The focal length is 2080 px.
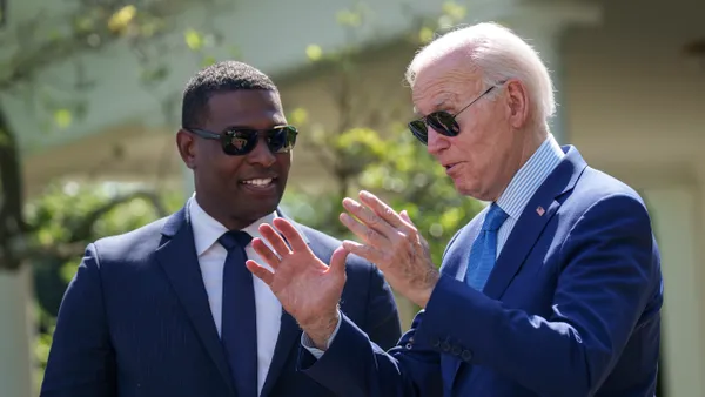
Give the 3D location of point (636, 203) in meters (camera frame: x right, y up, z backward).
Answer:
(0.61, -0.01, -4.47)

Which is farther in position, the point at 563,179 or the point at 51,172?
the point at 51,172

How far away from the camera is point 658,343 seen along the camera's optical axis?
185 inches

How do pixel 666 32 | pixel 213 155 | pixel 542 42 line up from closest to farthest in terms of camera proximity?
pixel 213 155 < pixel 542 42 < pixel 666 32

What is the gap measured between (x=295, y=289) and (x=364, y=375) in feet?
0.96

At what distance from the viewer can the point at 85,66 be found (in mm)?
12887

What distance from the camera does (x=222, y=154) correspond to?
6057mm

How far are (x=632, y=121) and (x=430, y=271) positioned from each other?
12.1 m

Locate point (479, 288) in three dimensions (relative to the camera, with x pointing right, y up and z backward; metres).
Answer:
(0.30, -0.21, -4.84)

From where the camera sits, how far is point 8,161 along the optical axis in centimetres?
1241

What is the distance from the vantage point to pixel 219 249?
6061 millimetres

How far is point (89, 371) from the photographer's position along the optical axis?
5.75m

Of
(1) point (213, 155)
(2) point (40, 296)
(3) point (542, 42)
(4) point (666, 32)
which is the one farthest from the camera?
(2) point (40, 296)

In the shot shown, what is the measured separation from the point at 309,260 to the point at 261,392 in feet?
2.91

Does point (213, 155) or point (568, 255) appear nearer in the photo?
point (568, 255)

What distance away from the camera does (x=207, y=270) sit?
6002 millimetres

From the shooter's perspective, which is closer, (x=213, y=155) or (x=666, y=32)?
(x=213, y=155)

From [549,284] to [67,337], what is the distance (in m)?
1.77

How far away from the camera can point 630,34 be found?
45.7 ft

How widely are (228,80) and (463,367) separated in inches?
68.3

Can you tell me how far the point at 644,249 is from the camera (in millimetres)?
4400

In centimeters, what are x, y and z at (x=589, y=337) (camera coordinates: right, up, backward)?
(48, -28, -418)

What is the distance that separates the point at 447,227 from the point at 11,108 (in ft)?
12.6
